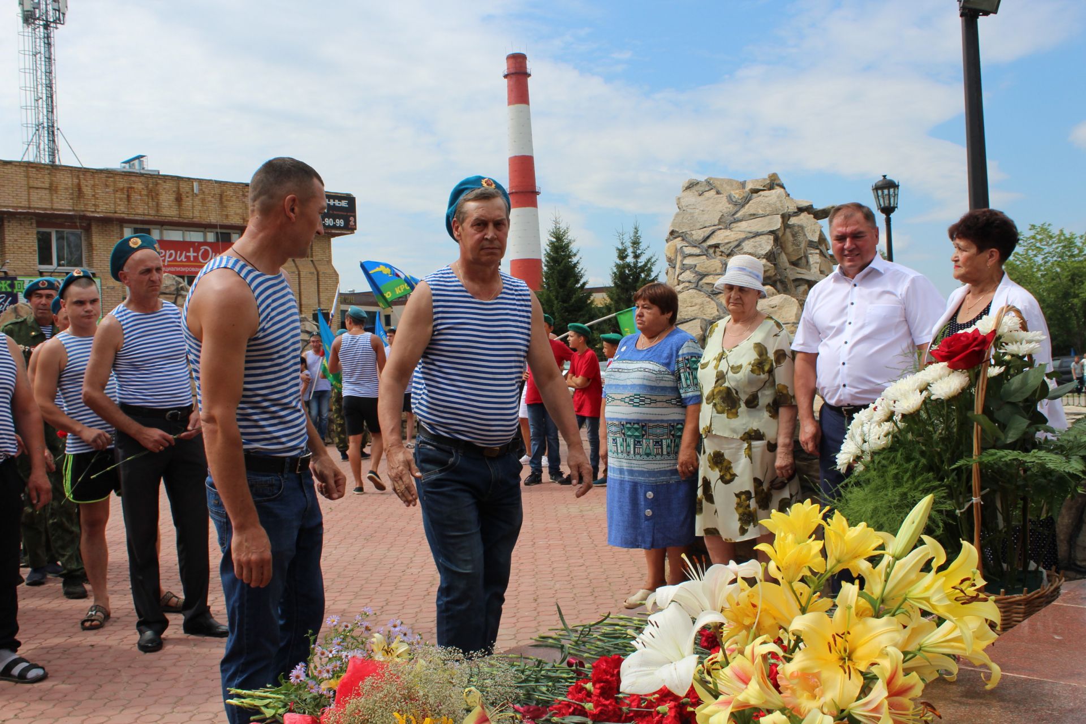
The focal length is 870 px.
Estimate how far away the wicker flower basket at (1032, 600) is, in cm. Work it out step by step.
Opposite edges: (998, 608), (1064, 580)
Physical size ≈ 21.0 cm
Apparent size = √((1064 - 998)² + (608 - 580)²) = 72 px
Depth = focal length · physical size / apparent size = 870 · 21.0 / 72 = 253.8 cm
